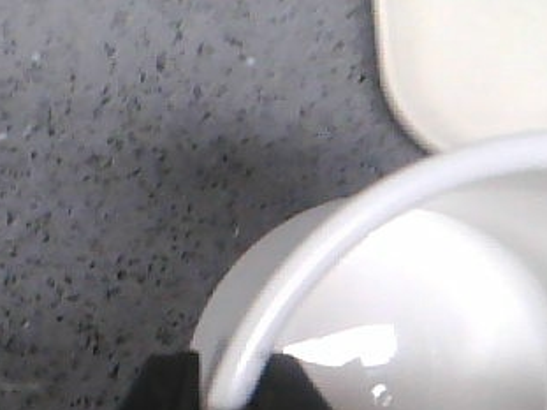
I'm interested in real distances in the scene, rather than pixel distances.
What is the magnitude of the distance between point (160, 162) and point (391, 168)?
0.232 ft

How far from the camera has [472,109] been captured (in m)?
0.28

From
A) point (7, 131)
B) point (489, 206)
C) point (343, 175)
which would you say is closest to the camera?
point (489, 206)

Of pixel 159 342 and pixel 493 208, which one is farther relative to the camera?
pixel 159 342

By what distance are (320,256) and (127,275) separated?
144 mm

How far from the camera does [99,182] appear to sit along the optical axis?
246 millimetres

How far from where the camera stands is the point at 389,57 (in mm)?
259

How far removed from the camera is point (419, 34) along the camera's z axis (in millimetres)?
275

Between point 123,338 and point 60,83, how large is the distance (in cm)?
7.6

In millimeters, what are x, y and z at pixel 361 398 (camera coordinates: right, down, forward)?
(18, 39, 175)

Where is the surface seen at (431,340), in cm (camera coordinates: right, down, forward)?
(3.2, 2.7, 17.7)

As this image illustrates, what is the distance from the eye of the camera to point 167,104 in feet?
0.83

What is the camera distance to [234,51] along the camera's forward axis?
262mm

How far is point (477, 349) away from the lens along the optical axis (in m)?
0.18

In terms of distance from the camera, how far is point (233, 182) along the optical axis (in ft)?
0.84

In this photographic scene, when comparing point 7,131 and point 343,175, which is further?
point 343,175

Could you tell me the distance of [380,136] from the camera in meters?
0.27

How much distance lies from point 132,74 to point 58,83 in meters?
0.02

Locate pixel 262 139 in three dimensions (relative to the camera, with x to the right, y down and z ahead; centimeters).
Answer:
(-0.3, -1.9, 25.9)

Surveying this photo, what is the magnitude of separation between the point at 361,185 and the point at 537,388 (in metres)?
0.10

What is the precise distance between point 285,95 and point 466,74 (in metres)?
0.06

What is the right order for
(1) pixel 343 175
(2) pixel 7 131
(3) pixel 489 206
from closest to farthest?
(3) pixel 489 206 < (2) pixel 7 131 < (1) pixel 343 175
